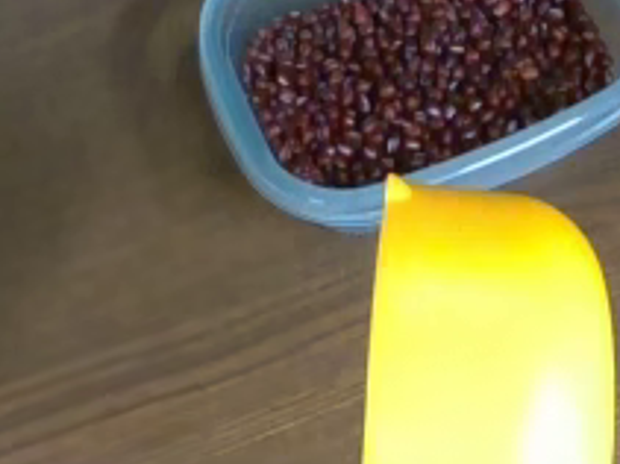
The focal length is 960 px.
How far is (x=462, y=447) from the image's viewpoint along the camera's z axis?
0.308 feet

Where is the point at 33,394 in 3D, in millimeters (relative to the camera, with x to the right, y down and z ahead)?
(-109, 65, 386)

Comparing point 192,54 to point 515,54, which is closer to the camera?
point 515,54

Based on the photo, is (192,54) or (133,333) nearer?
(133,333)

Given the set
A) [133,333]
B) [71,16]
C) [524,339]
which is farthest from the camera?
[71,16]

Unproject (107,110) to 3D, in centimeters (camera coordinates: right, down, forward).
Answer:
(-8.8, -5.3, 43.0)

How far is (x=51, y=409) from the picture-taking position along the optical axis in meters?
0.38

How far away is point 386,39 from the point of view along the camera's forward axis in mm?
381

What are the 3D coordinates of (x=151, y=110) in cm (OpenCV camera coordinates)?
(-6.9, -5.3, 42.8)

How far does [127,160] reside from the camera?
0.42m

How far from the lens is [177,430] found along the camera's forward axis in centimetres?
37.6

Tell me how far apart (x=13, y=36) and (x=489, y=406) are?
399 millimetres

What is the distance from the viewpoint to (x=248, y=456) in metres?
0.37

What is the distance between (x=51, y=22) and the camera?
44.9cm

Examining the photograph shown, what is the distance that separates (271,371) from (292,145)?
0.09 metres

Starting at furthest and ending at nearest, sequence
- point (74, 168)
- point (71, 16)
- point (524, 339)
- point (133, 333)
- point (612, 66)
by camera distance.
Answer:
point (71, 16) → point (74, 168) → point (133, 333) → point (612, 66) → point (524, 339)

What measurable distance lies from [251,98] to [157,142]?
2.68 inches

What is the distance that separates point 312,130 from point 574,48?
0.354 feet

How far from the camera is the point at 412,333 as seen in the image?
0.317 feet

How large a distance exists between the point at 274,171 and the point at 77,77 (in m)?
0.15

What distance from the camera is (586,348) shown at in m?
0.10

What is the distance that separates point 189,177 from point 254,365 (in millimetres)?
88
